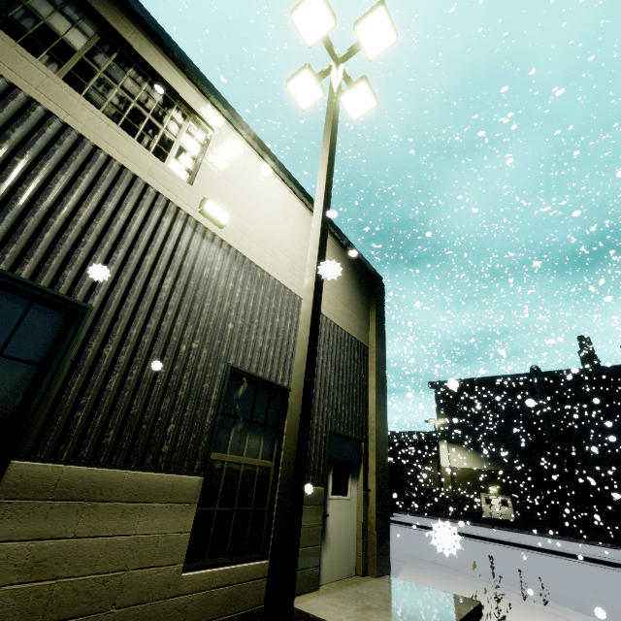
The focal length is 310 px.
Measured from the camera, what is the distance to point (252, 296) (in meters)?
5.49

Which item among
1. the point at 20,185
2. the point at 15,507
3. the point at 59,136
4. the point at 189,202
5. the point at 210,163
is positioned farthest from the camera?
the point at 210,163

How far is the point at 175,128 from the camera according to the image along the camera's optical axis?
5121 millimetres

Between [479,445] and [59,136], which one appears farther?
[479,445]

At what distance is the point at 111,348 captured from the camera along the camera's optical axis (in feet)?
11.5

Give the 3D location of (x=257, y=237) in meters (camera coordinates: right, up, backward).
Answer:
(-1.01, 1.40, -5.95)

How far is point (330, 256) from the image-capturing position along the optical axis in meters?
8.10

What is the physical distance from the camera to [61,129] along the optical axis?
11.8ft

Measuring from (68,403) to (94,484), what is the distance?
86cm

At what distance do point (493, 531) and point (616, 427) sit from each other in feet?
72.6

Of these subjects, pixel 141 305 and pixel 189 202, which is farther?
pixel 189 202

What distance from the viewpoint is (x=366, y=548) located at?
652 cm

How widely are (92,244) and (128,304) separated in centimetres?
78

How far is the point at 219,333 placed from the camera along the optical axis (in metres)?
4.75

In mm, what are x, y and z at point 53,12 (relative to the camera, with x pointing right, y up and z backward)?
(-3280, 3814, -3969)

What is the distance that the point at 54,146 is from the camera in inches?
138

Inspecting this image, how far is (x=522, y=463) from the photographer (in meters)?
34.9

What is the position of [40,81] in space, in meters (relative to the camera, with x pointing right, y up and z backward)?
(-3.07, 2.61, -3.53)

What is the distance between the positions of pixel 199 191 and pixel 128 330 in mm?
2581

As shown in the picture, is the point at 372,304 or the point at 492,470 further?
the point at 492,470

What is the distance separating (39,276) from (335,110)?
17.3ft

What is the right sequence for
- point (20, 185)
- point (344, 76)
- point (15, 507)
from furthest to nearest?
1. point (344, 76)
2. point (20, 185)
3. point (15, 507)

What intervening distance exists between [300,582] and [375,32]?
998cm
